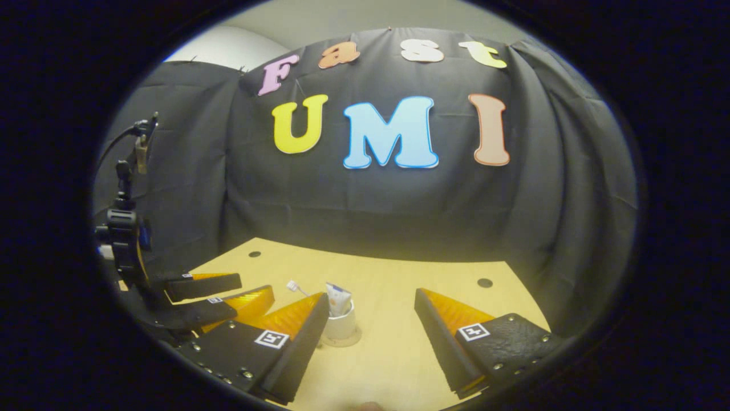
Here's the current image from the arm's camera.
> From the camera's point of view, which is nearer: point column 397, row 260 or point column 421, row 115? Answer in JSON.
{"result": "point column 421, row 115"}
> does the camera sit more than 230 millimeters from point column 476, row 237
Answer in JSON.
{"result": true}
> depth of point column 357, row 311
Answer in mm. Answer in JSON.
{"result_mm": 377}
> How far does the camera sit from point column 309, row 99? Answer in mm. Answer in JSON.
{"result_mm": 649}
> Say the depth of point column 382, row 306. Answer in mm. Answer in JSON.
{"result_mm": 395}
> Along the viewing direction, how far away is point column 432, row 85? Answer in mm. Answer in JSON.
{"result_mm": 477}
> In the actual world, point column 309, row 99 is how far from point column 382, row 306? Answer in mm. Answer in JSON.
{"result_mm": 925}
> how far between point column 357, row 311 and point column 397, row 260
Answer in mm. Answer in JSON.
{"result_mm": 288}
